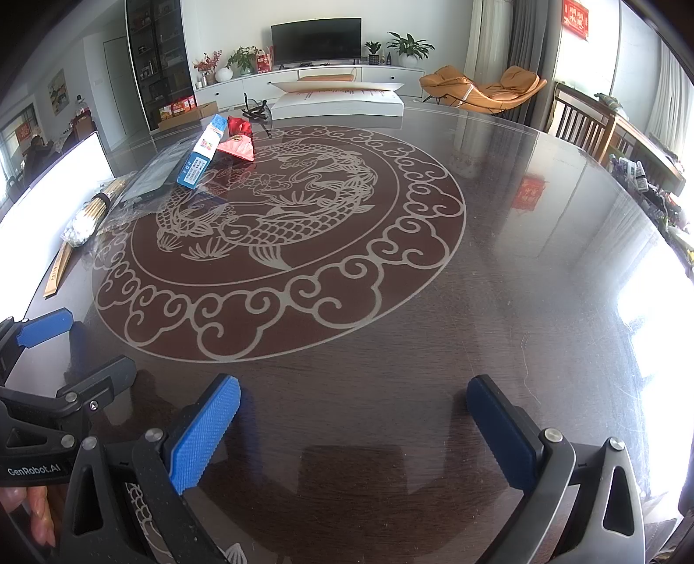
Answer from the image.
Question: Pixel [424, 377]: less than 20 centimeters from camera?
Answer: yep

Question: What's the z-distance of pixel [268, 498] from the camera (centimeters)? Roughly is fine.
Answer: about 8 centimeters

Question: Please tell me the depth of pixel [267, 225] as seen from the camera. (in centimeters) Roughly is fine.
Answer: about 19 centimeters

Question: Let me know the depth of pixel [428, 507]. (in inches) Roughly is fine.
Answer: about 3 inches

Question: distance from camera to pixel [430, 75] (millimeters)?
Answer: about 1697 millimeters

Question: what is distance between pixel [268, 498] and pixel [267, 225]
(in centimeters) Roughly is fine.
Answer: about 17 centimeters

